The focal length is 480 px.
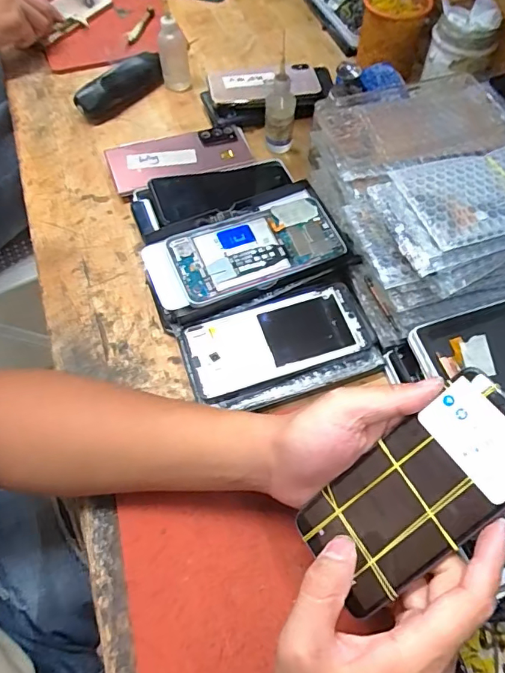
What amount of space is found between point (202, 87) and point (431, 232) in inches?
17.34

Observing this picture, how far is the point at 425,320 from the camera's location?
40.2 cm

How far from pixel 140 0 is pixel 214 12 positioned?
0.113m

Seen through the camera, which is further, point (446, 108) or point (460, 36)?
point (460, 36)

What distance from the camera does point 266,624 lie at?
330 millimetres

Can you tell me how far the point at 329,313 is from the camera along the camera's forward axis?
437 millimetres

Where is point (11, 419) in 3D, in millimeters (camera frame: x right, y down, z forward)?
(-161, 56, 329)

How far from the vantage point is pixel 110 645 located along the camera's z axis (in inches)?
12.80

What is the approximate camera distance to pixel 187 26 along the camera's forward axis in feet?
2.376

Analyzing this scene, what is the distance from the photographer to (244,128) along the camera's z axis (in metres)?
0.602

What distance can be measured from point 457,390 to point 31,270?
74.1 cm

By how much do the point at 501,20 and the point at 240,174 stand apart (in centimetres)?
32.3

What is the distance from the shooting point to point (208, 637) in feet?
1.069

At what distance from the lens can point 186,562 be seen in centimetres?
34.9

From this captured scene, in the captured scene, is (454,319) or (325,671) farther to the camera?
(454,319)

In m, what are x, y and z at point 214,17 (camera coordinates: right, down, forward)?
(-0.057, -0.494, 0.745)

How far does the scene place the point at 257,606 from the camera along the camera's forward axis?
0.336 m

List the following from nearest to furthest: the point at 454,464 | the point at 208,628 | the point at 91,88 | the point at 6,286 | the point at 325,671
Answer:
the point at 325,671
the point at 454,464
the point at 208,628
the point at 91,88
the point at 6,286

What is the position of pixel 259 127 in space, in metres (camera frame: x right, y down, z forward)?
(0.010, -0.263, 0.602)

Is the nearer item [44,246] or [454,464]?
[454,464]

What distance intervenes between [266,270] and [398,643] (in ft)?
0.977

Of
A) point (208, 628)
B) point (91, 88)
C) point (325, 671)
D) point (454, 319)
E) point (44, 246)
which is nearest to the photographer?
point (325, 671)

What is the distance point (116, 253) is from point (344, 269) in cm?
23.4
